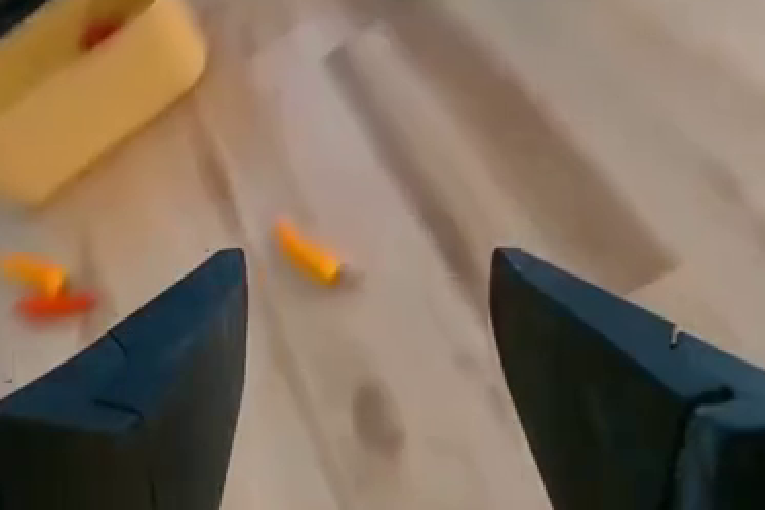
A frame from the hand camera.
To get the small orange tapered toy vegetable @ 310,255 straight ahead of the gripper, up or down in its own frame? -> Move down.
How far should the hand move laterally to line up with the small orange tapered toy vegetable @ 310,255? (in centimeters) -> 1.7 cm left or so.
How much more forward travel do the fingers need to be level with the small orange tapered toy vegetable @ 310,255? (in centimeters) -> Around 21.7 cm forward.
